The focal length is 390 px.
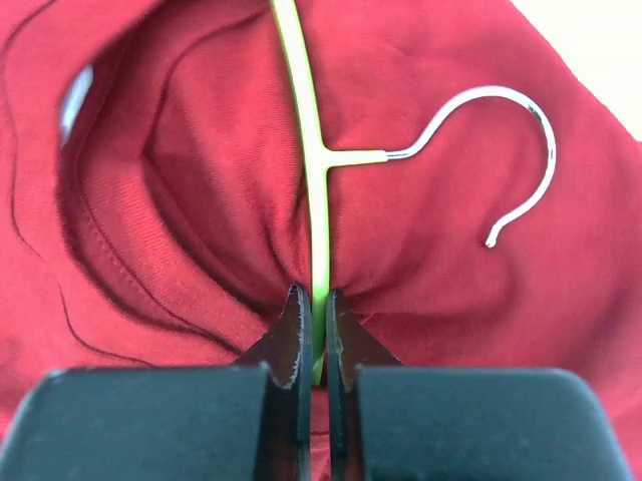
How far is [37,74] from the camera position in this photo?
0.347ft

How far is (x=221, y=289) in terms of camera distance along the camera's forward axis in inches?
5.12

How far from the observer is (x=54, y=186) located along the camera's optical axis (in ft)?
0.362

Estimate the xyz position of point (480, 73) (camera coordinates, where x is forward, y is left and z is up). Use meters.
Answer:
(0.138, -0.055, 0.060)

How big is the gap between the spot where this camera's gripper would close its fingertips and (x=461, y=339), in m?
0.057

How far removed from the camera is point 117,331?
124mm

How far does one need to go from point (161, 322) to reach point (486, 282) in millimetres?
118

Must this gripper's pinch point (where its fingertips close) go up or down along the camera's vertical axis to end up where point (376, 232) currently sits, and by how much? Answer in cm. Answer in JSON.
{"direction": "up", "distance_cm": 2.3}

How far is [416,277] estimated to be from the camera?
5.62 inches

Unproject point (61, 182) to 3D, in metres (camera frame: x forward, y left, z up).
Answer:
(0.113, 0.076, 0.018)

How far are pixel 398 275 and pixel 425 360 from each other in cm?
3.5

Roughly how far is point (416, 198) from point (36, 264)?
4.91 inches

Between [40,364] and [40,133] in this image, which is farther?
[40,364]

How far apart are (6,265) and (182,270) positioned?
5.2cm

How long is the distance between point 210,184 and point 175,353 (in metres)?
0.057

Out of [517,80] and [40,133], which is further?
[517,80]

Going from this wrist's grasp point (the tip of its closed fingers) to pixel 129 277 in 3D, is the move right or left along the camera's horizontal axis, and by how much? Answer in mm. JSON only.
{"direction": "left", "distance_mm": 60}

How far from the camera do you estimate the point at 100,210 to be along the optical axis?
0.120m

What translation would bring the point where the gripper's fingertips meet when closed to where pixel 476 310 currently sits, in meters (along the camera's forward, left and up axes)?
(0.000, -0.060, -0.006)

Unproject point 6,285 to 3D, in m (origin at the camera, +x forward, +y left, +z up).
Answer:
(0.120, 0.099, -0.013)

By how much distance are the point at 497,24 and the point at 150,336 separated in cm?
15.7

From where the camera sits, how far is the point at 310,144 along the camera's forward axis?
0.418ft

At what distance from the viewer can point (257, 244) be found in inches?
5.29

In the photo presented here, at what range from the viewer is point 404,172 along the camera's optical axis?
0.453 feet
